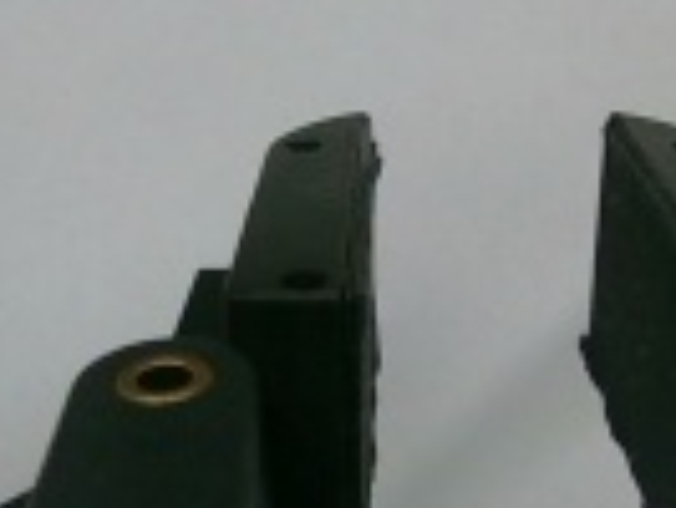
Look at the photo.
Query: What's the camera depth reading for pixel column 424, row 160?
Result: about 208 millimetres
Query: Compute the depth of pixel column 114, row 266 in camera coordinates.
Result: about 197 millimetres
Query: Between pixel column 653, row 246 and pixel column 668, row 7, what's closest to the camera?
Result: pixel column 653, row 246
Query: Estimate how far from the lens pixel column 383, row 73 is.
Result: about 219 millimetres
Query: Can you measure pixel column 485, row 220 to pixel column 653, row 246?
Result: about 107 millimetres
